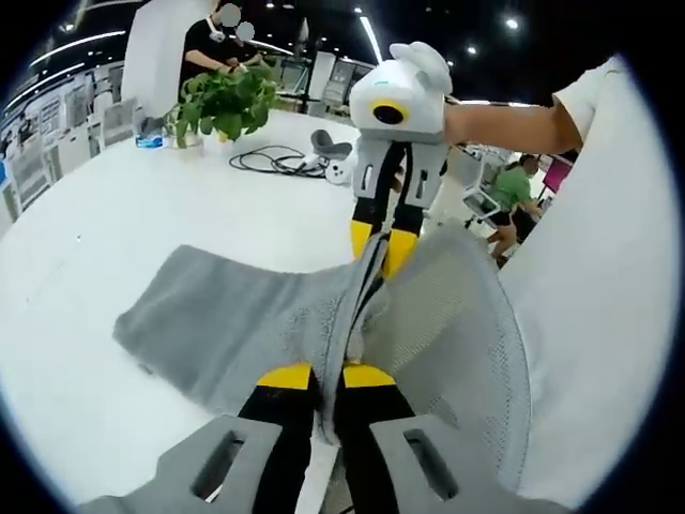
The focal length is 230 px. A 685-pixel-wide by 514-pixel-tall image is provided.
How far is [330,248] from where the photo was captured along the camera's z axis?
0.418 metres

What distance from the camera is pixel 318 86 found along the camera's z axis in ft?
16.341

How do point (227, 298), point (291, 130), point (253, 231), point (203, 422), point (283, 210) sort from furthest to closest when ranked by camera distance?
point (291, 130)
point (283, 210)
point (253, 231)
point (227, 298)
point (203, 422)

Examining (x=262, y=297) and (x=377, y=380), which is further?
(x=262, y=297)

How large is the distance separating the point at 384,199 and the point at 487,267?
160 mm

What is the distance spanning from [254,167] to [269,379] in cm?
62.9

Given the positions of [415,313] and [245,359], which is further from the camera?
[415,313]

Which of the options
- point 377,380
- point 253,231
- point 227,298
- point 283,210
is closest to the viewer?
point 377,380

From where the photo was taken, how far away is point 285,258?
0.370 m

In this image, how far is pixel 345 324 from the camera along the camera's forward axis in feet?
0.349

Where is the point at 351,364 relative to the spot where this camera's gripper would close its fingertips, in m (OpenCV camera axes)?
(0.011, -0.001, -0.024)

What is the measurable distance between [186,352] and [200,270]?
0.132 meters

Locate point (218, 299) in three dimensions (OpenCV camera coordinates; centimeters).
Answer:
(-15.7, 5.1, 27.8)

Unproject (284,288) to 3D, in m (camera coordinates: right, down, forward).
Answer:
(-0.069, 0.038, 0.308)

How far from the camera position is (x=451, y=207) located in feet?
10.081

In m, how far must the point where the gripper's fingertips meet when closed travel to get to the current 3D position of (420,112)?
0.172

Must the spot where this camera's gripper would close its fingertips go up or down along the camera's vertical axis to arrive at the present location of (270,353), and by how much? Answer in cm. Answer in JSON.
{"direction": "down", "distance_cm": 5.2}

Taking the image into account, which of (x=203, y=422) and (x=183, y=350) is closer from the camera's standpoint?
(x=203, y=422)

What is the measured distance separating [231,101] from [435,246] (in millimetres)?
637

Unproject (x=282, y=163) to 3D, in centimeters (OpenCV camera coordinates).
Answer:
(-16.4, -30.5, 65.1)

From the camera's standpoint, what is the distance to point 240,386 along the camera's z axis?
0.203 metres

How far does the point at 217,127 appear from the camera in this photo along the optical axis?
514 mm

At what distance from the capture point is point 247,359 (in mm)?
226

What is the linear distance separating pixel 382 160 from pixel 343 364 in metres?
0.176

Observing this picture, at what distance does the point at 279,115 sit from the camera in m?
1.311

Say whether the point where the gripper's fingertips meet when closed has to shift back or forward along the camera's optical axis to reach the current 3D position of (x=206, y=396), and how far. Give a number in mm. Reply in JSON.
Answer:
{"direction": "forward", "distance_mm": 61}

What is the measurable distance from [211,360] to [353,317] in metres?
0.206
